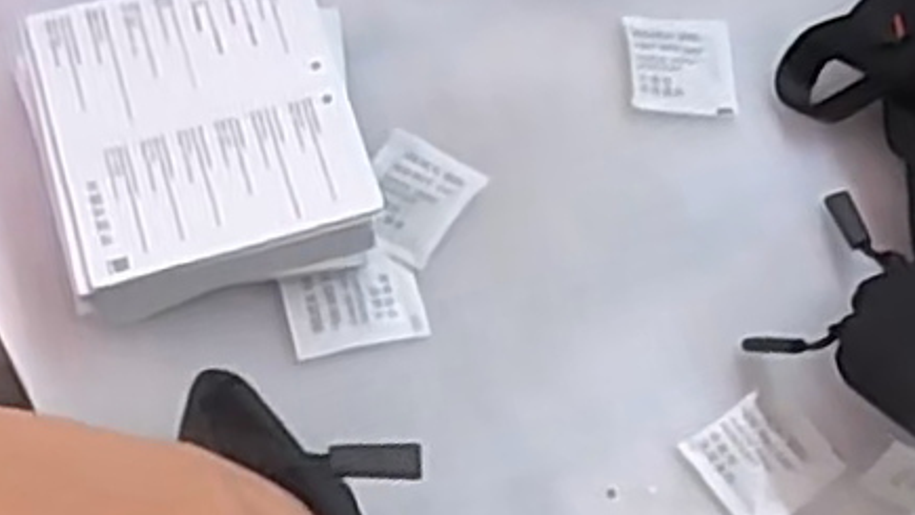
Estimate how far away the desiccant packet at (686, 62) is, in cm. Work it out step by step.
Endpoints: (626, 67), (734, 67)
Physical size ≈ 3.8 cm
Size in the image = 734 − 626 = 108 px
Focal length ≈ 1330 px
Depth = focal length × physical size ÷ size in the image = 1330 × 3.8 ÷ 108 = 46.8 cm
